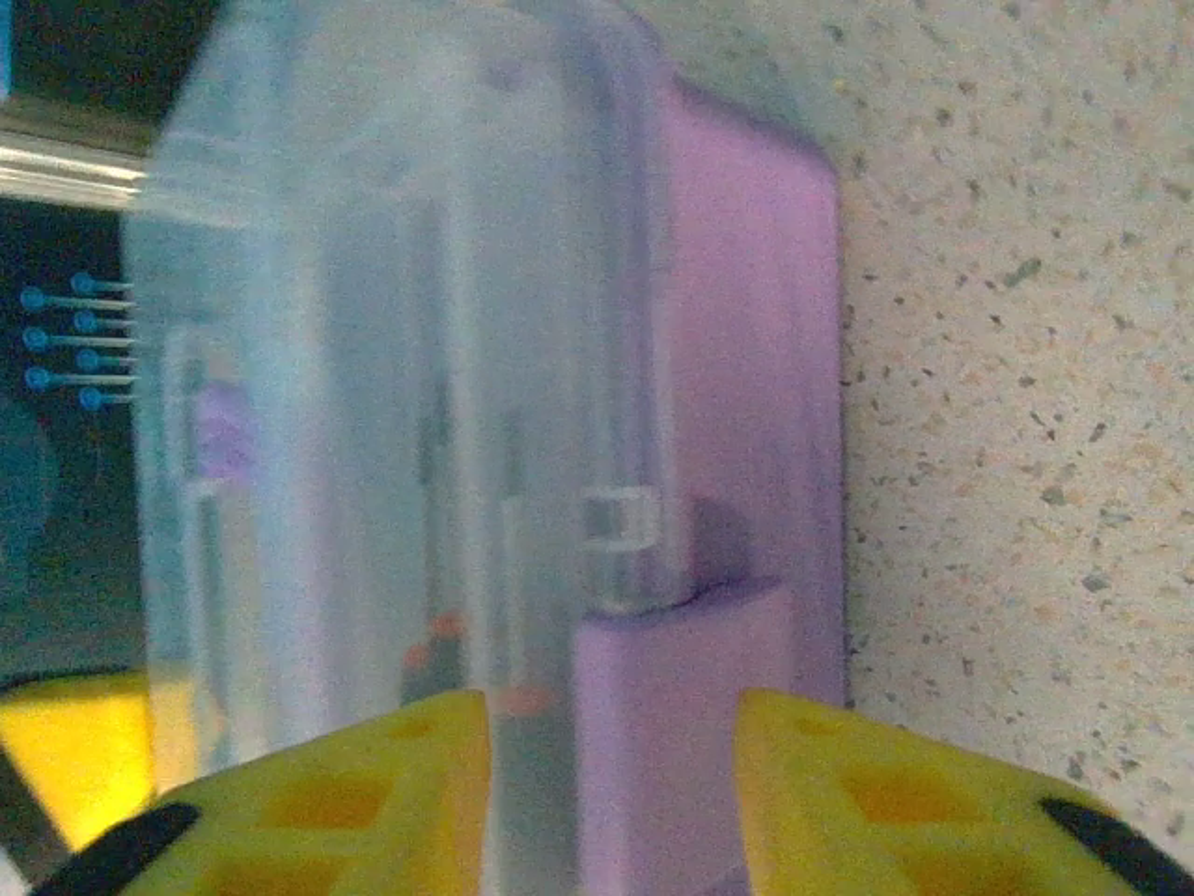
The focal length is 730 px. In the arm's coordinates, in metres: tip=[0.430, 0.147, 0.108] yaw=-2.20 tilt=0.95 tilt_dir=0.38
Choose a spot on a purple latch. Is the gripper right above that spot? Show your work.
Purple latch: at (672, 691)
Spot straight below the gripper: (960, 612)
Offset right in the image ≈ -0.012 m
Offset up in the image ≈ -0.004 m
Image right, in the arm's axes = (cos(yaw), sin(yaw)) = (cos(-2.20), sin(-2.20)) = (-0.589, -0.808)
Image up, in the arm's axes = (-sin(yaw), cos(yaw)) = (0.808, -0.589)
Move = offset right · image right + offset up · image up = -0.012 · (-0.589, -0.808) + (-0.004) · (0.808, -0.589) = (0.004, 0.012) m
Goal = tip + move = (0.430, 0.147) + (0.004, 0.012) = (0.434, 0.159) m
Distance to move = √(0.004² + 0.012²) = 0.013 m
Lined up (within 0.02 m)? 0.013 < 0.02, so yes
